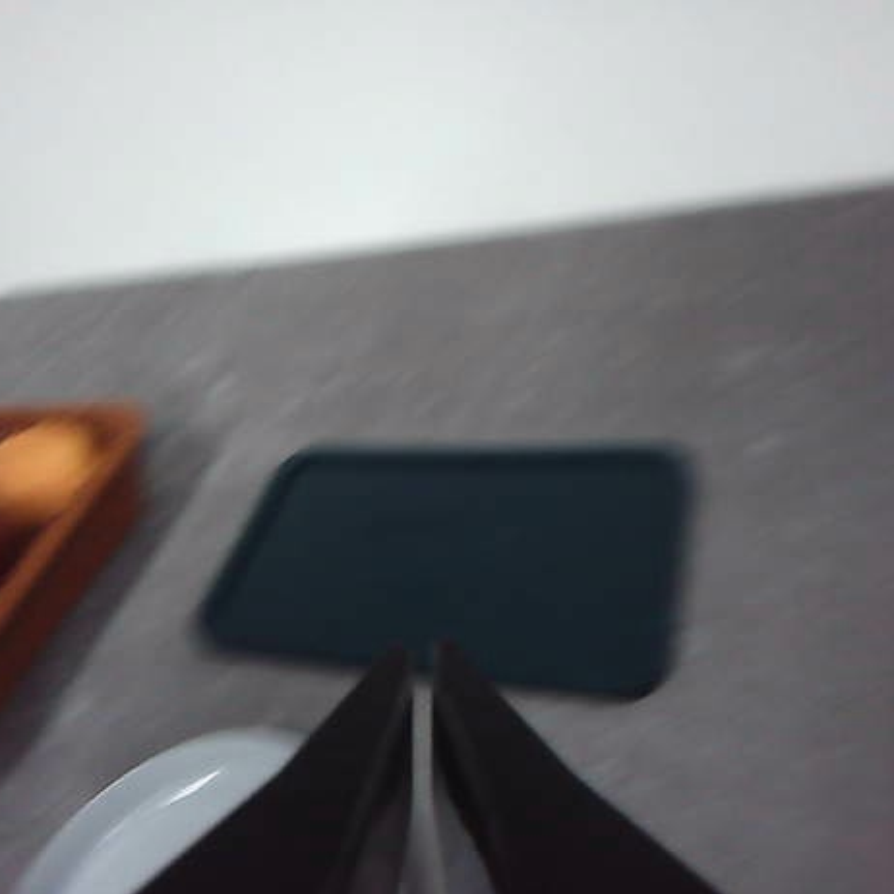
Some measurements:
<question>From the jaws, how far left or right is the grey plate @ [151, 833]? A rough figure will do.</question>
<answer>Left: 0.13 m</answer>
<question>How far past the fingertips, in the pointing direction, is the grey plate @ [151, 833]? A rough figure will do.</question>
<answer>0.22 m</answer>
<question>How far above or below the gripper's pointing line does the grey plate @ [151, 833] sit in the in-hand camera? A rough figure will do.</question>
<answer>Down: 0.24 m</answer>
